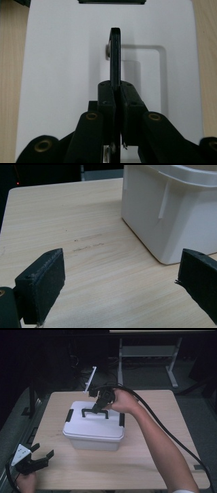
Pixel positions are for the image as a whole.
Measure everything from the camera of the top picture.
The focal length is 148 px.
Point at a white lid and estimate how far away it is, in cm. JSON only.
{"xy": [67, 67], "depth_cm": 13.7}
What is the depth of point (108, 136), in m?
0.08
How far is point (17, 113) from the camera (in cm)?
31.3
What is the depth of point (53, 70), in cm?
13.7
